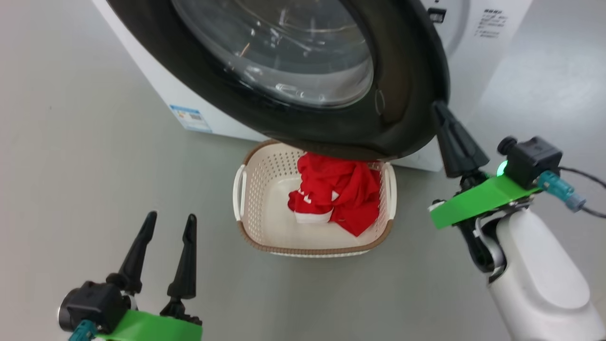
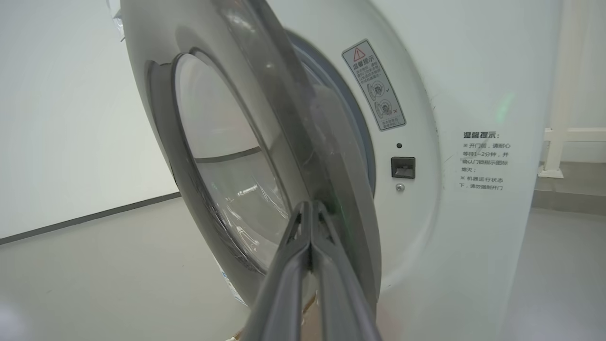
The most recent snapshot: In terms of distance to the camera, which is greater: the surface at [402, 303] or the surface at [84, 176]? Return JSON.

{"value": "surface at [84, 176]"}

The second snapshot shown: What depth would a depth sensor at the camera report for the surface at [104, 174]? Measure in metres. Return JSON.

{"value_m": 1.37}

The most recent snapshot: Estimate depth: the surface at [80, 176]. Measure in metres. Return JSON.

{"value_m": 1.32}

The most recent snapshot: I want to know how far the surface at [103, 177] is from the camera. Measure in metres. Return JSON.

{"value_m": 1.37}

